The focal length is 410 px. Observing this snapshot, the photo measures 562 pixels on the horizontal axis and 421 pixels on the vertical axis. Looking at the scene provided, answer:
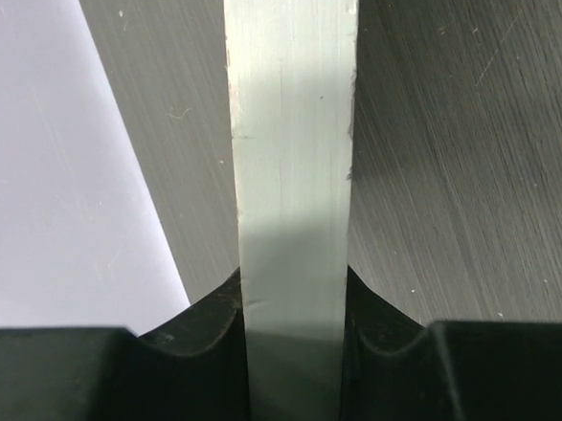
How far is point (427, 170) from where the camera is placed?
1.023 ft

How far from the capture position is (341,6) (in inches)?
2.46

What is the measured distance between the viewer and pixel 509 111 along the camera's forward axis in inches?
10.17

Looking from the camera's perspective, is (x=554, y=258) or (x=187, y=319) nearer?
(x=187, y=319)

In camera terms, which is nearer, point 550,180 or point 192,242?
point 550,180

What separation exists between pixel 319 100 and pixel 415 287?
315 mm

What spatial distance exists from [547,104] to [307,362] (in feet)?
0.794

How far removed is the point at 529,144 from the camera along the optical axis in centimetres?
25.5

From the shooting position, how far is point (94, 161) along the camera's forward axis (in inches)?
25.46

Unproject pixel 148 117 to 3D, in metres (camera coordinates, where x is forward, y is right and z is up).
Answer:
(0.589, -0.184, 0.131)

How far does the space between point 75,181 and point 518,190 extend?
58.5cm

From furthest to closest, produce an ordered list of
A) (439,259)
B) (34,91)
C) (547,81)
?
(34,91), (439,259), (547,81)

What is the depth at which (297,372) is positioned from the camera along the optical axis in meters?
0.086

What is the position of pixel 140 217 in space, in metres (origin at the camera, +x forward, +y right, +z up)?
(0.676, -0.225, -0.012)

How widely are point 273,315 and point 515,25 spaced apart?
0.830 ft

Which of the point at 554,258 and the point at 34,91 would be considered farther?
the point at 34,91

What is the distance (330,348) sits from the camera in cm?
8.5

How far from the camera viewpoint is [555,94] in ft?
0.780

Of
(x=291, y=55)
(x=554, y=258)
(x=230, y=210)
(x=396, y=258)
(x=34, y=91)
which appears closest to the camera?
(x=291, y=55)

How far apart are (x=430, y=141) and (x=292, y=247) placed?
25.8cm

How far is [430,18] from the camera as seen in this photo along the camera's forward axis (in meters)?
0.277

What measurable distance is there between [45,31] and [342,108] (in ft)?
2.355

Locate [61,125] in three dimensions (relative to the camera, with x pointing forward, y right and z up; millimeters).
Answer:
(626, -324, 125)
